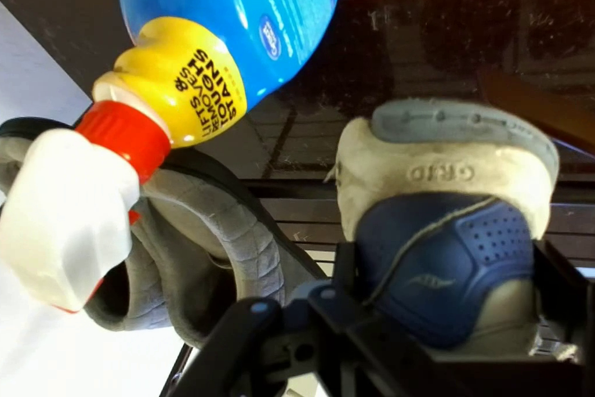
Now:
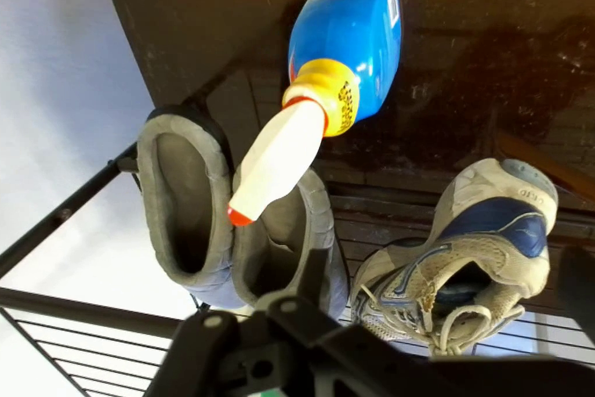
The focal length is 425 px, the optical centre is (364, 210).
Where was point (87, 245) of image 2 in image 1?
hidden
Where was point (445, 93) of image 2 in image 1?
[416, 14]
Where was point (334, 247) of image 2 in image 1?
[286, 263]
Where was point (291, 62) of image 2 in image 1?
[131, 30]
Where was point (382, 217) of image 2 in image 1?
hidden
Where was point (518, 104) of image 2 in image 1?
[528, 11]
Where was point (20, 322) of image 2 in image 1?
out of view
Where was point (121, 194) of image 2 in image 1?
hidden
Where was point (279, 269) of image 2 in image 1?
[232, 290]
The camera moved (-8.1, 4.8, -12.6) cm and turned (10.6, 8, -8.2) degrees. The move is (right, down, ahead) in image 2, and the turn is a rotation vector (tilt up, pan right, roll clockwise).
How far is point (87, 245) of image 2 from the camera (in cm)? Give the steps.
In image 1: hidden, so can't triangulate
Depth by eye ≈ 82.6 cm
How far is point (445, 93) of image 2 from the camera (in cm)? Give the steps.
In image 1: (416, 14)
Lens distortion: small
Corrected for the turn = (416, 14) rotated by (-10.6, -8, 8.2) degrees = (375, 109)
Parallax in x = 375 − 445 = -70 px
Pixels from centre = 375 − 364 = 11 px
Depth = (focal length × move right − pixels from centre × move ahead) / parallax = (425 × (-8.1) − 11 × (-12.6)) / (-70) = (-3442.5 − (-138.6)) / (-70) = -3303.9 / (-70) = 47.2 cm
